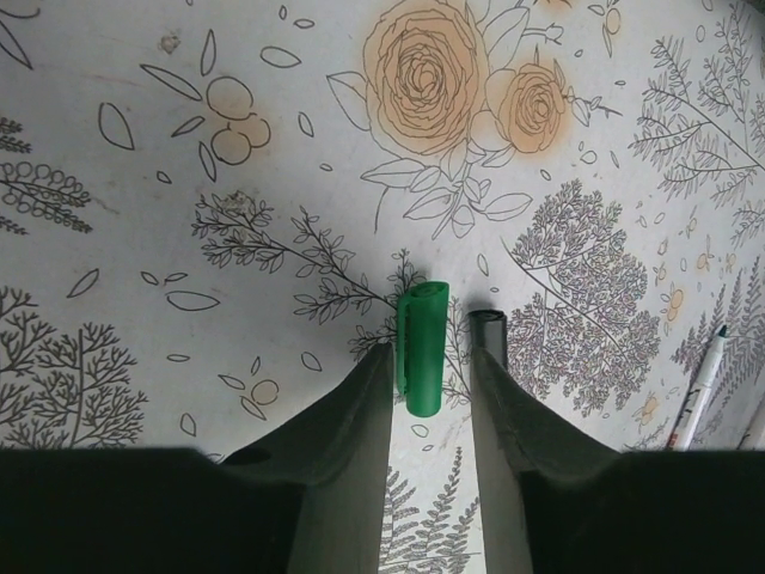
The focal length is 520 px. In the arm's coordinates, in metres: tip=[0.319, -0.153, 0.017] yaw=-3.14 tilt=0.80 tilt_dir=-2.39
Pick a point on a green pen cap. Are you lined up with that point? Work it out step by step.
Green pen cap: at (420, 346)
Going straight down, the gripper lands at: (425, 351)
Gap right in the picture ≈ -0.001 m
Gap up in the picture ≈ 0.001 m
Picture right, in the arm's axes = (cos(yaw), sin(yaw)) = (cos(-3.14), sin(-3.14)) = (-1.000, -0.002)
Picture up, in the arm's axes = (-sin(yaw), cos(yaw)) = (0.002, -1.000)
Move = gap right · picture right + gap up · picture up = -0.001 · (-1.000, -0.002) + 0.001 · (0.002, -1.000) = (0.001, -0.001) m
New position = tip + move = (0.319, -0.153) + (0.001, -0.001) = (0.320, -0.154) m
Length of the move = √(0.001² + (-0.001)²) = 0.001 m
Lined up (within 0.02 m)? 0.001 < 0.02, so yes
